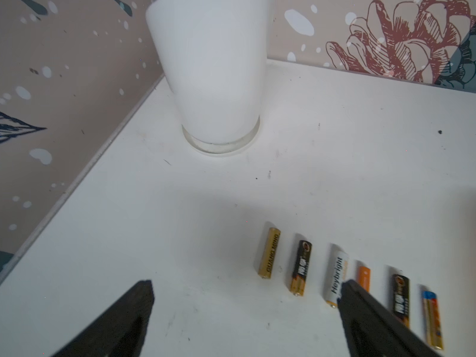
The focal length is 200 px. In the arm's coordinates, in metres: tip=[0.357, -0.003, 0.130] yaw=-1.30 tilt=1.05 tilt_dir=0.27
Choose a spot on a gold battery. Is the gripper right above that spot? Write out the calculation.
Gold battery: at (268, 253)
Where the gripper would land: (246, 303)
Error right in the picture ~ 0.023 m
Error up in the picture ~ 0.041 m
Picture right, in the arm's axes = (cos(yaw), sin(yaw)) = (cos(-1.30), sin(-1.30)) = (0.267, -0.964)
Picture up, in the arm's axes = (-sin(yaw), cos(yaw)) = (0.964, 0.267)
Move = error right * picture right + error up * picture up = 0.023 * (0.267, -0.964) + 0.041 * (0.964, 0.267) = (0.046, -0.011) m
New position = tip + move = (0.357, -0.003) + (0.046, -0.011) = (0.403, -0.014) m
Distance to move = sqrt(0.046**2 + (-0.011)**2) = 0.047 m
Lined up (within 0.02 m)? 0.047 >= 0.02, so no
